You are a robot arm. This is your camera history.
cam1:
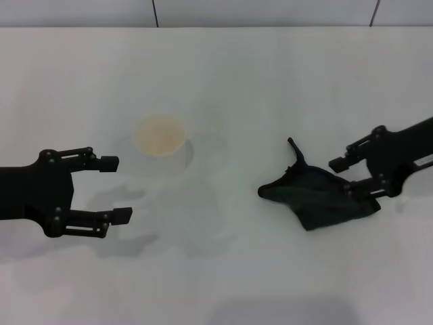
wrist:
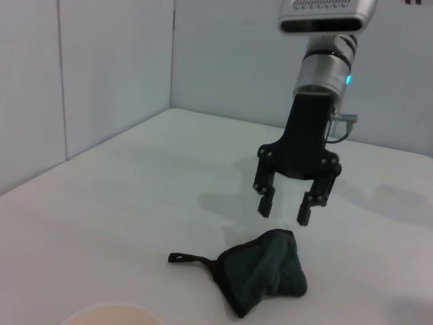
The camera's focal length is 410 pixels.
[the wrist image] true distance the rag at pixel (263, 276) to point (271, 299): 25mm
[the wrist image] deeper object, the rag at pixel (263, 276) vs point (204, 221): Point (204, 221)
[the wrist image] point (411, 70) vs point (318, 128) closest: Point (318, 128)
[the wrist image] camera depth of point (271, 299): 420mm
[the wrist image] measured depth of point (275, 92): 912mm
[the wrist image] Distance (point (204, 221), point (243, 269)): 126mm
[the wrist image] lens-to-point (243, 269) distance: 431mm
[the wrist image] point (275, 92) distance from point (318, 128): 503mm
